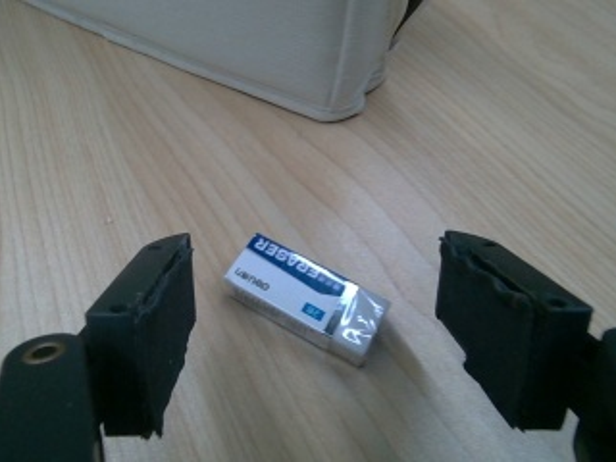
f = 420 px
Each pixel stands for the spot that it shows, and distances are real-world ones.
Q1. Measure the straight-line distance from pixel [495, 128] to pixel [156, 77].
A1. 13.6 cm

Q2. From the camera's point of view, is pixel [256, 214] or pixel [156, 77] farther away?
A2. pixel [156, 77]

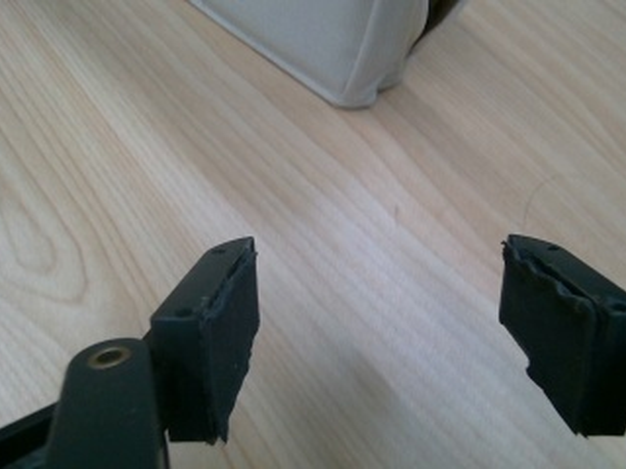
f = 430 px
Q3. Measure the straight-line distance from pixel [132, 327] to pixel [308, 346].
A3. 5.3 cm

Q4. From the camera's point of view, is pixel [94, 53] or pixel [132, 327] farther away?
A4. pixel [94, 53]

